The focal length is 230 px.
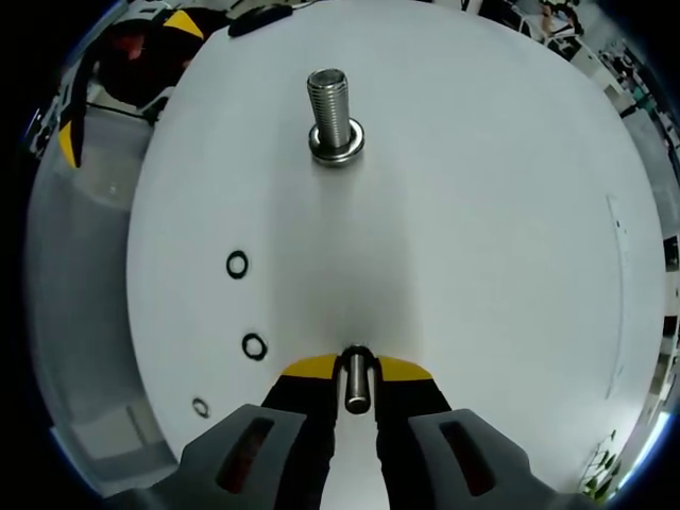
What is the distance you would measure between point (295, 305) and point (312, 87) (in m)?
0.120

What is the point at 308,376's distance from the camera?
0.083 m

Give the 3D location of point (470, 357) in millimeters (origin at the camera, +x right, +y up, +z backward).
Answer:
(81, -65, -124)

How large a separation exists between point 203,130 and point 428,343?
0.260 meters

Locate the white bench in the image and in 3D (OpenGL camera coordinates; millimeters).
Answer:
[478,213], at (91, 33, -136)

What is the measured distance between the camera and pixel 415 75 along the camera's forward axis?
15.5 centimetres

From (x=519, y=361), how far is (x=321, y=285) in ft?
0.517

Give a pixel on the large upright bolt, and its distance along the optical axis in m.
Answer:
[332, 106], 0.092 m

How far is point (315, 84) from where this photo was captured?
0.261 ft

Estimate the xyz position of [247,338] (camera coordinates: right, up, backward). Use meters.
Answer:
(-0.066, -0.051, -0.131)

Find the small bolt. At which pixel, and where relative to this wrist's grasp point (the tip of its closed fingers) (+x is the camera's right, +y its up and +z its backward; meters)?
[358, 388], offset (0.001, 0.006, 0.038)

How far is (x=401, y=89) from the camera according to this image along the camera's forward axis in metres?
0.152

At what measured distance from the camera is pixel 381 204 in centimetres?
13.9

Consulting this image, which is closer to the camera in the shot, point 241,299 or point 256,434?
point 256,434

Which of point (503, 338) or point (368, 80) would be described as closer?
point (503, 338)

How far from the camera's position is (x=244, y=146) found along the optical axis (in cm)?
15.0

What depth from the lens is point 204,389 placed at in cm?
12.8

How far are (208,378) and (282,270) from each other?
105 millimetres

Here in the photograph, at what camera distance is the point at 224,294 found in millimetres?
136

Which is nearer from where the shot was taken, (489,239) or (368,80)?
(489,239)
